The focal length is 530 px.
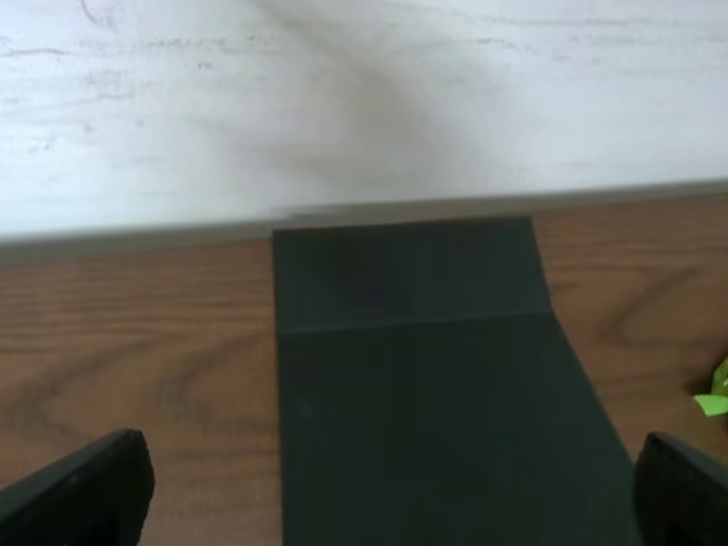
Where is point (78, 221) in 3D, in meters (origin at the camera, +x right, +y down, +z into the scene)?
(-0.203, -0.037, 0.382)

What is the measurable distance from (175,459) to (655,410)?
0.327 m

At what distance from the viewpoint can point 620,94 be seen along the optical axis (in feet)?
1.107

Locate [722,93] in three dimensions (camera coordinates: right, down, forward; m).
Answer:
(0.247, -0.124, 0.349)

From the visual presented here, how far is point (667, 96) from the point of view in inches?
13.58

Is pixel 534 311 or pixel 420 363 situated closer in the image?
pixel 420 363

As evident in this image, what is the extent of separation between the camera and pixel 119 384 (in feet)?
1.112

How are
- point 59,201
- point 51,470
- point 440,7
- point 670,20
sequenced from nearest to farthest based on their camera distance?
point 51,470 → point 440,7 → point 670,20 → point 59,201

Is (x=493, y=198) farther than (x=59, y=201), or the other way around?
(x=493, y=198)

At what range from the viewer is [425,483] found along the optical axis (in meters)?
0.283

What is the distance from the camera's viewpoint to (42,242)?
1.260 feet

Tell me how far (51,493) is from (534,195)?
0.425 metres

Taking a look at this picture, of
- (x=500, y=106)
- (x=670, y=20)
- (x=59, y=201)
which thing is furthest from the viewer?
(x=59, y=201)

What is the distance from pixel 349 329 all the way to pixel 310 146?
0.410 feet

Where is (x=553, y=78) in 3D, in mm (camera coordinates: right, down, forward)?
(116, -119, 316)

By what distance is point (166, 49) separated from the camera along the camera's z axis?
0.858 ft

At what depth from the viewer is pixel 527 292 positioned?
38.8 cm

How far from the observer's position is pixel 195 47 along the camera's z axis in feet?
0.861

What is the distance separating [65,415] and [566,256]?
0.364 m

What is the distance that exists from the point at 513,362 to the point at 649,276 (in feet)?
0.496

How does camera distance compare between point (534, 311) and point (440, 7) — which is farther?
point (534, 311)

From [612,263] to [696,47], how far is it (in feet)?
0.535

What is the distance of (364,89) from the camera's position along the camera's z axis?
30.5cm
